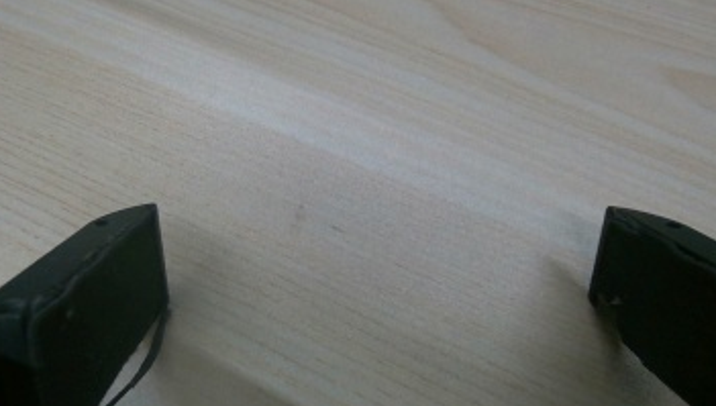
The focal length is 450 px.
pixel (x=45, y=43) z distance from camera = 12.7 cm
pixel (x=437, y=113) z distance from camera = 12.2 cm
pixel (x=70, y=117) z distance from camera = 11.6 cm
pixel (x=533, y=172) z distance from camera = 11.5 cm
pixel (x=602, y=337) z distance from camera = 9.8 cm
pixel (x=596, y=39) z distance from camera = 13.6 cm
